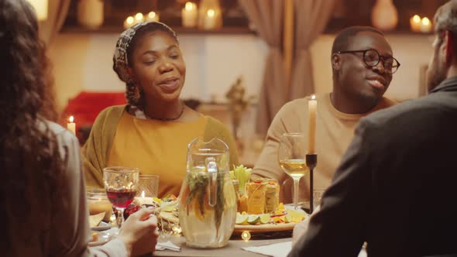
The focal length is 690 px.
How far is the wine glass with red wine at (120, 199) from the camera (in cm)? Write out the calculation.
Endpoints: (120, 166), (120, 227)
Actual span ≈ 16.7 cm
Apparent span = 227 - 166 = 61 px
Depth = focal length × actual span / apparent span = 690 × 16.7 / 61 = 188.9 cm
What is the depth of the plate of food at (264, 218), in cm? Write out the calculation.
Endpoints: (236, 214), (306, 214)
Actual span ≈ 20.9 cm
Apparent span = 306 - 236 = 70 px
Depth = focal length × actual span / apparent span = 690 × 20.9 / 70 = 206.0 cm
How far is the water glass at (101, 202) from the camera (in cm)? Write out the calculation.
Endpoints: (98, 188), (102, 220)
Actual span ≈ 9.8 cm
Apparent span = √((102 - 98)² + (220 - 188)²) = 32 px
Depth = focal length × actual span / apparent span = 690 × 9.8 / 32 = 211.3 cm
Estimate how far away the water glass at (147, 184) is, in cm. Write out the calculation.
Endpoints: (147, 174), (147, 197)
Actual span ≈ 7.3 cm
Apparent span = 197 - 174 = 23 px
Depth = focal length × actual span / apparent span = 690 × 7.3 / 23 = 219.0 cm
